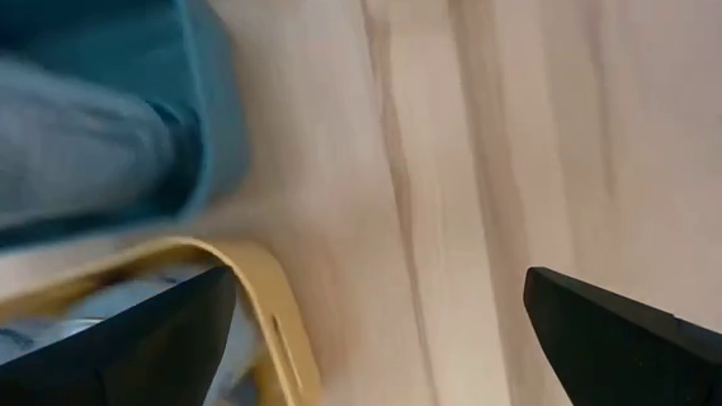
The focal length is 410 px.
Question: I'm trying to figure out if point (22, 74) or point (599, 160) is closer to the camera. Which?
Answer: point (22, 74)

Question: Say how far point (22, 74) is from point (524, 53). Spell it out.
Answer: twenty-three centimetres

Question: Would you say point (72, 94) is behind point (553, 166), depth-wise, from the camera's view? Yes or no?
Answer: no

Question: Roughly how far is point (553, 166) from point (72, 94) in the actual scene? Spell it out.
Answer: twenty-three centimetres

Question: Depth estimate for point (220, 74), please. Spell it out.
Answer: twenty centimetres

